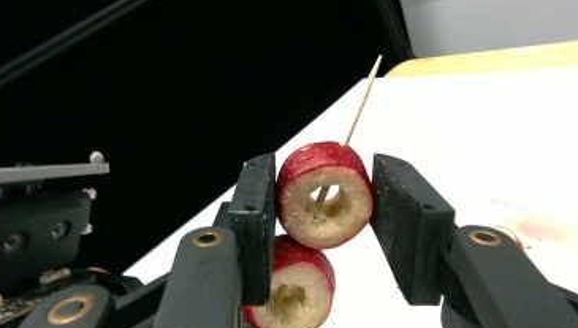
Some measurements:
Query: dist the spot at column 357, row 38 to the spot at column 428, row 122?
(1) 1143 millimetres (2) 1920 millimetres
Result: (1)
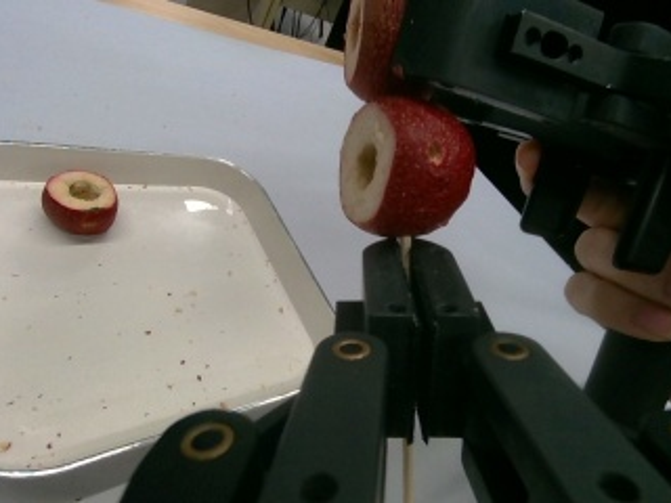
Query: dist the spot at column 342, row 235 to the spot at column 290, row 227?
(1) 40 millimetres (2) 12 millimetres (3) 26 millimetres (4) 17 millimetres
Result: (1)
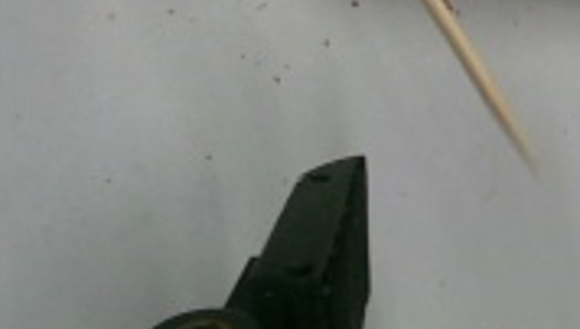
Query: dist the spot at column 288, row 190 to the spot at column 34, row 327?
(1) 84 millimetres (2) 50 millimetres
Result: (2)
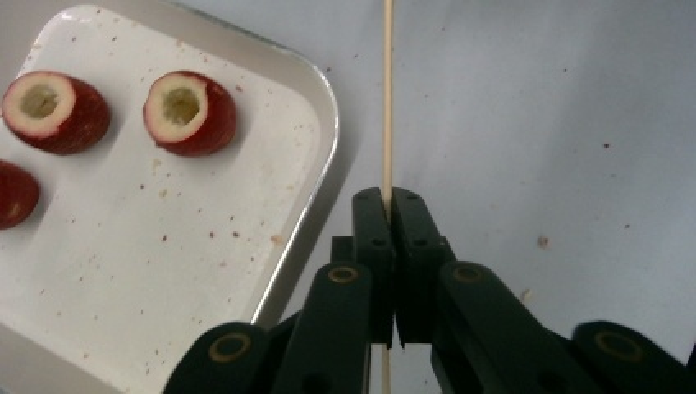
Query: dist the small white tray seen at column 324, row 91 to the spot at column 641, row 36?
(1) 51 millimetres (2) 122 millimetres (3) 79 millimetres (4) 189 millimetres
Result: (2)
